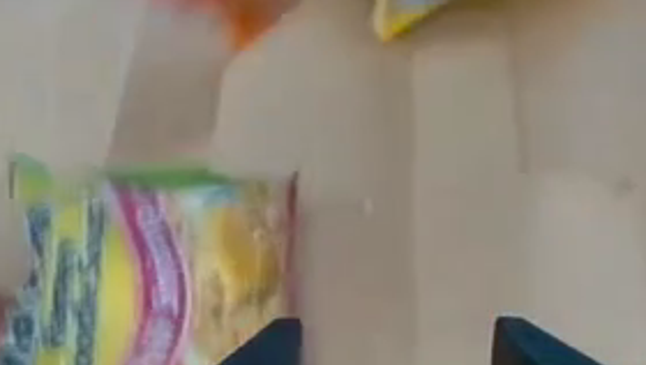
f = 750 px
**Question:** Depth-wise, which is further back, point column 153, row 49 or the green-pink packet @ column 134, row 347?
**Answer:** Point column 153, row 49.

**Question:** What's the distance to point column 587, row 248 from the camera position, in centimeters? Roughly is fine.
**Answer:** About 31 cm.

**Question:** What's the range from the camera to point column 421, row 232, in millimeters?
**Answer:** About 321 mm.

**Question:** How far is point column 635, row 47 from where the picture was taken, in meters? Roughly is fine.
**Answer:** About 0.37 m.

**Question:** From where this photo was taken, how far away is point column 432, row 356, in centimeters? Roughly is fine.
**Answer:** About 29 cm.

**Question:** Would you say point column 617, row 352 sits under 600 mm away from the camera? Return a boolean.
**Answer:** True

